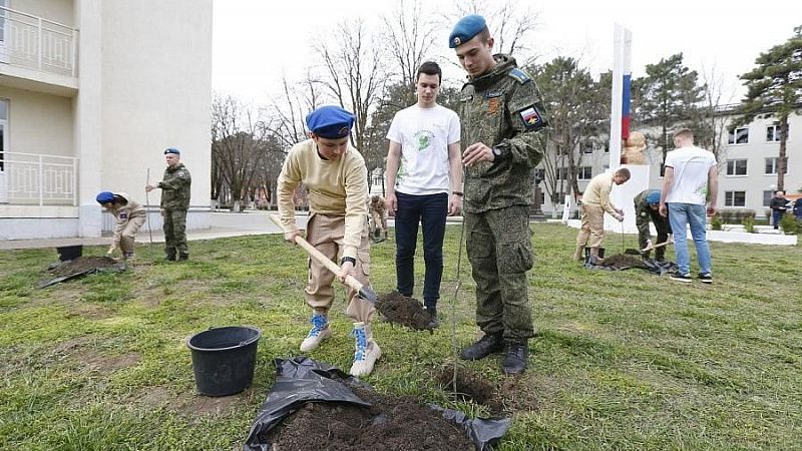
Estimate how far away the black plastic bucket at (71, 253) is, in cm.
635.2
